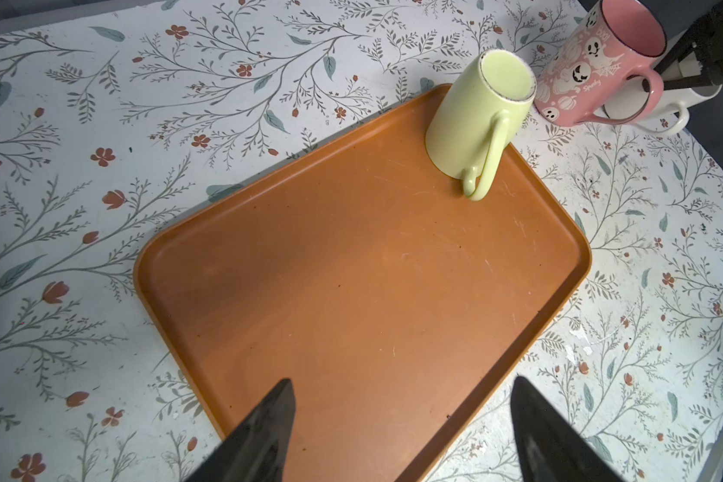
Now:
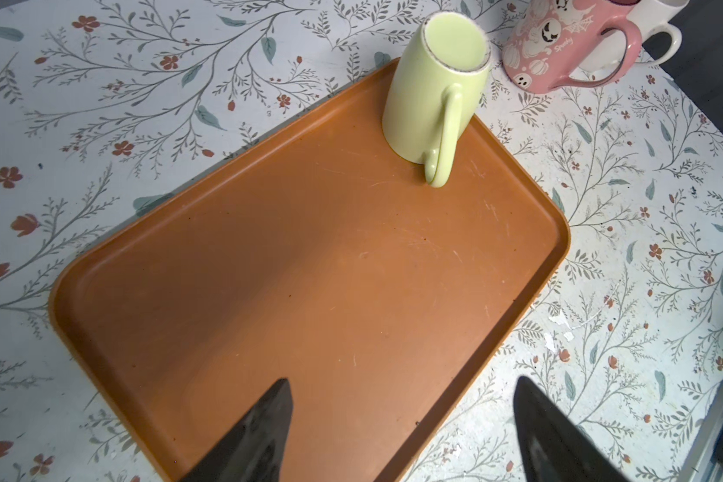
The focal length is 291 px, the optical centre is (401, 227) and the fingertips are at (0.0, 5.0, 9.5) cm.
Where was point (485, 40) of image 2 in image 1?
[530, 76]
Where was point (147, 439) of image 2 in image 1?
[209, 402]
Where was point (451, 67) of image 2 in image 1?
[503, 96]
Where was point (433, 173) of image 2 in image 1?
[473, 188]
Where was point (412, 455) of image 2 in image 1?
[443, 447]
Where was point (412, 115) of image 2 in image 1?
[459, 134]
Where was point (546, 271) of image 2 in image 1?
[568, 287]
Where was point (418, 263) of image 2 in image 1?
[453, 268]
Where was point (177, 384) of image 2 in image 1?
[236, 356]
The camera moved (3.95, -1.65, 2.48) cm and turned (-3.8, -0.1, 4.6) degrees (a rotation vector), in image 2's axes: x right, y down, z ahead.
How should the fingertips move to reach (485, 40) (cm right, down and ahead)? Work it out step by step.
In image 1: (530, 76)
Lens distortion: small
Without the rotation = (530, 76) rotated by (3.8, 0.1, -4.6) degrees = (522, 40)
Shift in x = 522 − 485 = 37 px
Pixels from centre = 522 − 401 = 121 px
Depth = (focal length × move right − pixels from centre × move ahead) ÷ shift = (291 × 3.95 − 121 × 2.48) ÷ 37 = (1149.45 − 300.08) ÷ 37 = 849.37 ÷ 37 = 23.0 cm
Right of the camera ≈ 6.6 cm
Down from the camera ≈ -13.9 cm
From the fingertips = (right, down, depth) − fingertips = (6.6, -13.9, 23.0) − (0.0, 5.0, 9.5) = (6.6, -18.9, 13.5) cm
Between the fingers? no
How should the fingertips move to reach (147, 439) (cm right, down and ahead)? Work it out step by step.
In image 1: (209, 402)
Lens distortion: small
Without the rotation = (209, 402) rotated by (3.8, 0.1, -4.6) degrees = (230, 391)
Shift in x = 230 − 147 = 83 px
Pixels from centre = 230 − 401 = -171 px
Depth = (focal length × move right − pixels from centre × move ahead) ÷ shift = (291 × 3.95 − (-171) × 2.48) ÷ 83 = (1149.45 − (-424.08)) ÷ 83 = 1573.53 ÷ 83 = 19.0 cm
Right of the camera ≈ -16.7 cm
Down from the camera ≈ 13.0 cm
From the fingertips = (right, down, depth) − fingertips = (-16.7, 13.0, 19.0) − (0.0, 5.0, 9.5) = (-16.7, 8.0, 9.5) cm
Between the fingers? no
